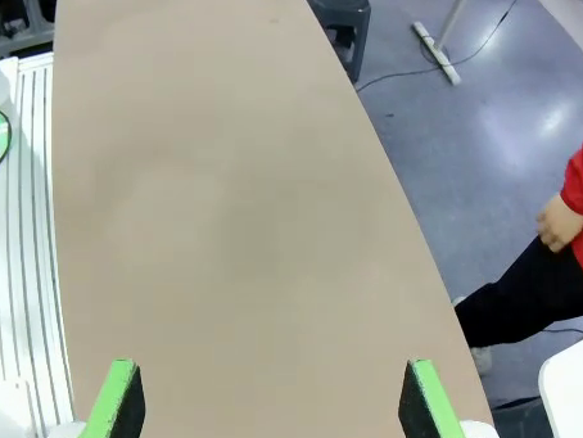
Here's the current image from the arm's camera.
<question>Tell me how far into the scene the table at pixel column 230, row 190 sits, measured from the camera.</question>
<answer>Approx. 76.1 centimetres.</answer>
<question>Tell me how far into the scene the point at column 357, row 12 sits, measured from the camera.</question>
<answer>Approx. 187.9 centimetres.</answer>
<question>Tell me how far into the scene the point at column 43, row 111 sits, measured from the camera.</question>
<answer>Approx. 95.4 centimetres.</answer>
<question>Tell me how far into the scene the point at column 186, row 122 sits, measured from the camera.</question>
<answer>Approx. 81.9 centimetres.</answer>
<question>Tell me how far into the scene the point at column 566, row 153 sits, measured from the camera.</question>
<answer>Approx. 230.4 centimetres.</answer>
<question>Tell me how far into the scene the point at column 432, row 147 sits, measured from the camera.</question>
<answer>Approx. 212.4 centimetres.</answer>
